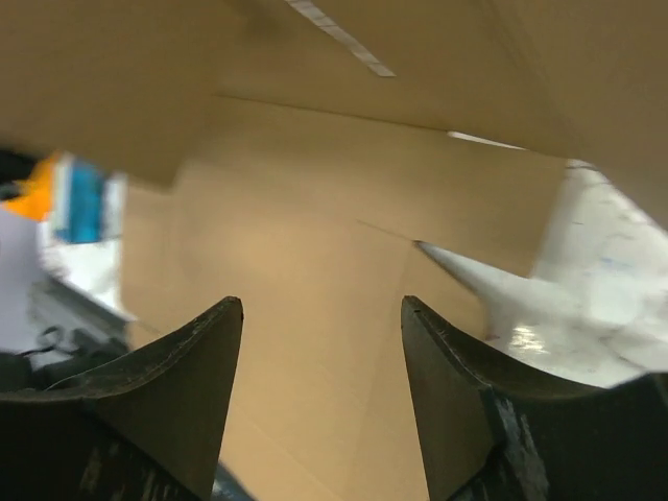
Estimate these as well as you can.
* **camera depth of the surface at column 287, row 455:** 30.8 centimeters
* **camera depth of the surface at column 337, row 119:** 26.4 centimeters
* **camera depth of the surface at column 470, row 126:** 19.5 centimeters
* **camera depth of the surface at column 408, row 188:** 23.7 centimeters
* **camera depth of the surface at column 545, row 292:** 19.5 centimeters
